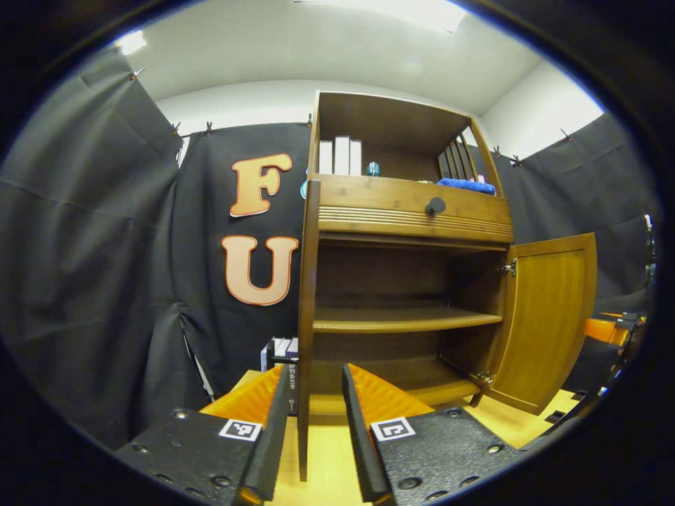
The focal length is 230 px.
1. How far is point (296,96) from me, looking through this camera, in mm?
1163
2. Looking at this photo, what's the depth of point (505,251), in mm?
512
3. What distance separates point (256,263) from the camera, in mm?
872
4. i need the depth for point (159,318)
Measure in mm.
664
